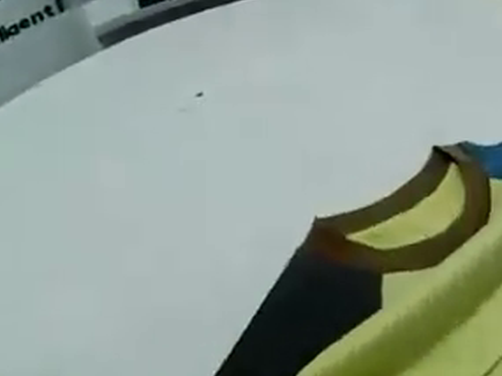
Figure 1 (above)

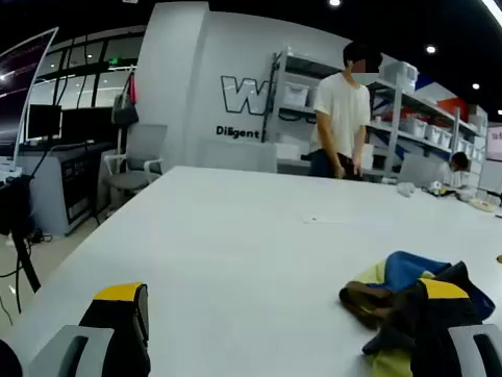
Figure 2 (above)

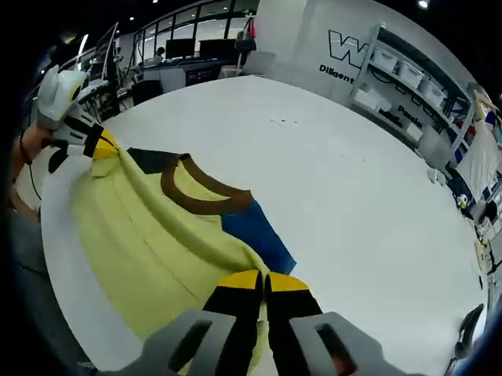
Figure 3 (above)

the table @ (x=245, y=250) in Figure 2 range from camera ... 37 centimeters
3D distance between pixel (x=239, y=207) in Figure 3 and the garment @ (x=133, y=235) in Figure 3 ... 13 centimeters
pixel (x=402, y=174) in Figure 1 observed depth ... 25 centimeters
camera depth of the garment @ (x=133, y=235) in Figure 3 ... 14 centimeters
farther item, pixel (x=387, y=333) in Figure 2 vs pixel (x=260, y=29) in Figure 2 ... pixel (x=260, y=29) in Figure 2
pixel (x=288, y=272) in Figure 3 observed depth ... 15 centimeters
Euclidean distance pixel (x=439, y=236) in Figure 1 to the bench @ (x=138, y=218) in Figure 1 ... 20 centimeters
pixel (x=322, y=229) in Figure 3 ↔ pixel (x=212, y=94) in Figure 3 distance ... 54 centimeters
